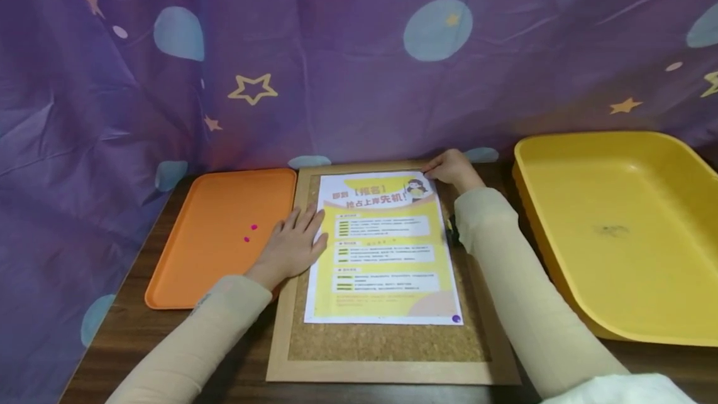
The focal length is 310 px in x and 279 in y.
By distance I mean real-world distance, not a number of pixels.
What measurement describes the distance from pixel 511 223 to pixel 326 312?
0.883 feet

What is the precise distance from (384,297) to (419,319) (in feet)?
0.18

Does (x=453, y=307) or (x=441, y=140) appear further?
(x=441, y=140)

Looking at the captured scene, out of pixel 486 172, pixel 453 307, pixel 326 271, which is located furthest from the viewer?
pixel 486 172

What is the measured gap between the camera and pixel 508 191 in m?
0.56

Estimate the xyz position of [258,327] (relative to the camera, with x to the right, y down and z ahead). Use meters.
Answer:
(-0.140, 0.195, 0.425)

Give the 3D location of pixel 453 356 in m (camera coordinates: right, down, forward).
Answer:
(0.116, 0.209, 0.385)

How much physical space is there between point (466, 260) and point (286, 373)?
29.6 centimetres

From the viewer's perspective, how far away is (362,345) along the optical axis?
40.1 cm

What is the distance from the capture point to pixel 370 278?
0.45 metres

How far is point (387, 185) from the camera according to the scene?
566 mm

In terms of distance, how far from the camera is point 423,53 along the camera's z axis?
0.36 metres

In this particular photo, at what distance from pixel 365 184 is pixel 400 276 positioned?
200 mm

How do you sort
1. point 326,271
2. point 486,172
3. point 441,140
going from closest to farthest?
point 326,271
point 441,140
point 486,172

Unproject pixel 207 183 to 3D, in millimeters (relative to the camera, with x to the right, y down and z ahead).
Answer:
(-302, -41, 602)

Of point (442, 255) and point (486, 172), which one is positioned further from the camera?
point (486, 172)

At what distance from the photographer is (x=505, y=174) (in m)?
0.57

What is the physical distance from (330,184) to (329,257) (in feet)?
0.55

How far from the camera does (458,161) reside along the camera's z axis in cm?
47.9

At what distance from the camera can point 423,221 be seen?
0.51 meters

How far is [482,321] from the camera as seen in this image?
0.41m

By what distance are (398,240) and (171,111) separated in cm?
42.3

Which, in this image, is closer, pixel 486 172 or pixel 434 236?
pixel 434 236
